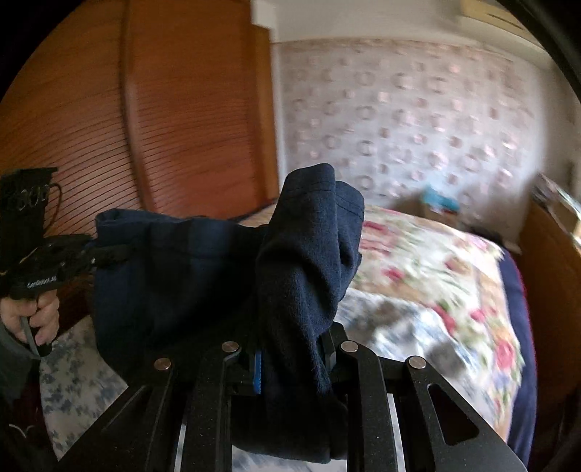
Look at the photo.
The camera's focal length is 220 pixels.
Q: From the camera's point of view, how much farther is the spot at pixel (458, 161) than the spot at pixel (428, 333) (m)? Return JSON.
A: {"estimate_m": 0.761}
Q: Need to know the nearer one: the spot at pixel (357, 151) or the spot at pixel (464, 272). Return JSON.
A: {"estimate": "spot at pixel (464, 272)"}
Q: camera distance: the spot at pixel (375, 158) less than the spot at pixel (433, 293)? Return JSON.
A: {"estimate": false}
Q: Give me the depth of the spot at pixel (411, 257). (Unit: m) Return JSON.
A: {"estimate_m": 0.914}
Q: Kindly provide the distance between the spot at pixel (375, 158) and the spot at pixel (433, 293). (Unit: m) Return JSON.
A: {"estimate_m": 1.338}
